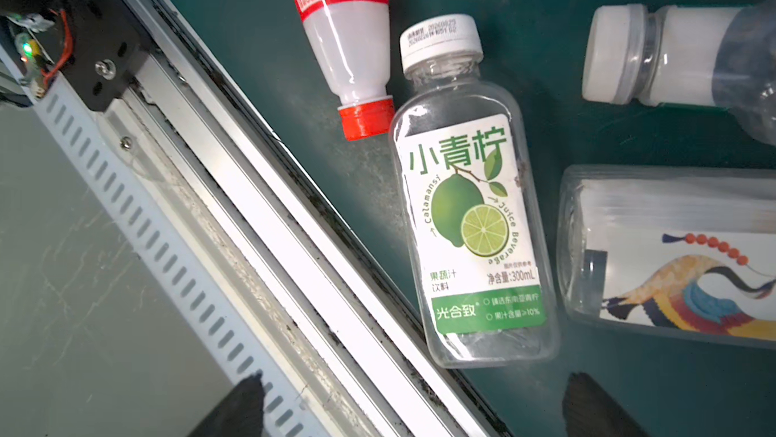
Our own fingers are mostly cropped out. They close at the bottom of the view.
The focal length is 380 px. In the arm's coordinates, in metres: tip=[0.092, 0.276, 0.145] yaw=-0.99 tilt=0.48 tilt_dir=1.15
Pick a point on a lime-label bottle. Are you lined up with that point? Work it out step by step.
Lime-label bottle: pixel (473, 229)
Going straight down, the gripper lands at: (456, 273)
Gap right in the image ≈ 0.008 m
Gap up in the image ≈ 0.021 m
Image right, in the arm's axes = (cos(yaw), sin(yaw)) = (cos(-0.99), sin(-0.99)) = (0.549, -0.836)
Image up, in the arm's axes = (-sin(yaw), cos(yaw)) = (0.836, 0.549)
Move = gap right · image right + gap up · image up = 0.008 · (0.549, -0.836) + 0.021 · (0.836, 0.549) = (0.022, 0.005) m
Target = tip + move = (0.092, 0.276) + (0.022, 0.005) = (0.114, 0.281) m
Distance to move = √(0.022² + 0.005²) = 0.023 m
Lined up (within 0.02 m)? 0.023 ≥ 0.02, so no
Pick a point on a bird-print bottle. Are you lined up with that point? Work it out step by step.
Bird-print bottle: pixel (746, 265)
Going straight down, the gripper lands at: (456, 273)
Gap right in the image ≈ 0.103 m
Gap up in the image ≈ 0.018 m
Image right, in the arm's axes = (cos(yaw), sin(yaw)) = (cos(-0.99), sin(-0.99)) = (0.549, -0.836)
Image up, in the arm's axes = (-sin(yaw), cos(yaw)) = (0.836, 0.549)
Move = gap right · image right + gap up · image up = 0.103 · (0.549, -0.836) + 0.018 · (0.836, 0.549) = (0.072, -0.076) m
Target = tip + move = (0.092, 0.276) + (0.072, -0.076) = (0.164, 0.200) m
Distance to move = √(0.072² + (-0.076)²) = 0.105 m
Lined up (within 0.02 m)? 0.105 ≥ 0.02, so no
